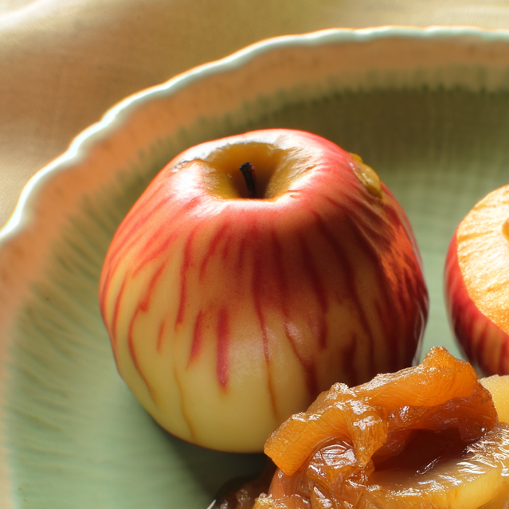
For the surface at (74, 506) and the surface at (411, 393), whose distance to the camera is larger?
surface at (74, 506)

Let me know the depth of the surface at (376, 434). (in centimetres) Number only.
25.5

Could you work out the distance between the whole red apple at (258, 284) and the surface at (265, 370) (centimetres)? Number only.
1.9

What's the spatial distance between the surface at (411, 393) and the surface at (376, 434) (centimetres)? Number only.
1.1

What's the depth to the whole red apple at (258, 284) (centimetres)? Number only.
28.7

So how far away from us is the surface at (265, 370) in this picture (centimetres)? Number only.
29.2

